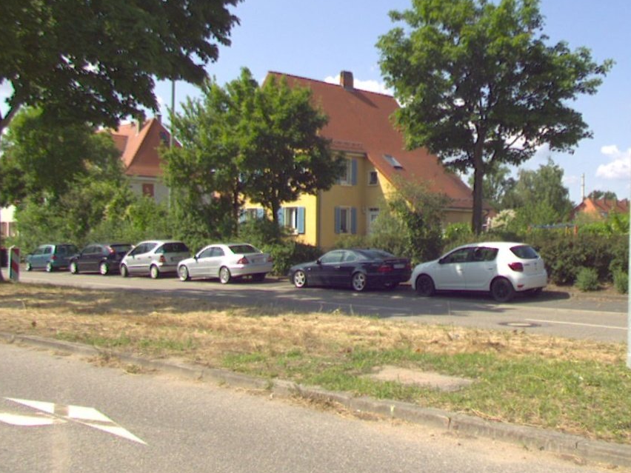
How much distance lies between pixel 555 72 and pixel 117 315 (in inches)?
588

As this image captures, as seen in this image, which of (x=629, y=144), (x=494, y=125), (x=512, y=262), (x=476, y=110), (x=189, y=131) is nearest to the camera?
(x=629, y=144)

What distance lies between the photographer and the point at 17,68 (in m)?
14.7

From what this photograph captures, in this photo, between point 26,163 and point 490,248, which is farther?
point 26,163

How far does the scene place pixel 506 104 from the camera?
22024mm

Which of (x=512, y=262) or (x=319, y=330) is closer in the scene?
(x=319, y=330)

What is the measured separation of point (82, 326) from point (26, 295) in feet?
18.6

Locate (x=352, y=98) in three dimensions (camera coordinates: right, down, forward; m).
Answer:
(2.40, -8.59, 47.02)

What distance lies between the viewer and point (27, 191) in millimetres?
47648

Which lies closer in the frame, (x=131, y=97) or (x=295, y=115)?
(x=131, y=97)

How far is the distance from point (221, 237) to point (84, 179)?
472 inches

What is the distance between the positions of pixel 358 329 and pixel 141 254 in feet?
75.4

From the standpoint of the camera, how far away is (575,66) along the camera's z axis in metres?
21.4

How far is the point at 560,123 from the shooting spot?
23206 millimetres

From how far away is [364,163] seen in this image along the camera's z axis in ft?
141

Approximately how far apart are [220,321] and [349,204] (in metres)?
31.8

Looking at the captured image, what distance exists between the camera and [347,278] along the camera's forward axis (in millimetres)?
23560

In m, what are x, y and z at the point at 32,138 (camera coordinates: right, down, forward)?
(-16.07, -5.46, 44.01)

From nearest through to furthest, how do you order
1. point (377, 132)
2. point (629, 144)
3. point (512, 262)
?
point (629, 144) < point (512, 262) < point (377, 132)

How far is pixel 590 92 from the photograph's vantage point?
2143cm

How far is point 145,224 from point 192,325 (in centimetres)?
2705

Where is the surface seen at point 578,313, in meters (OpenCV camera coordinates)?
(5.66, 1.61, 15.45)

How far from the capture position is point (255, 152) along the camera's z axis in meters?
30.6
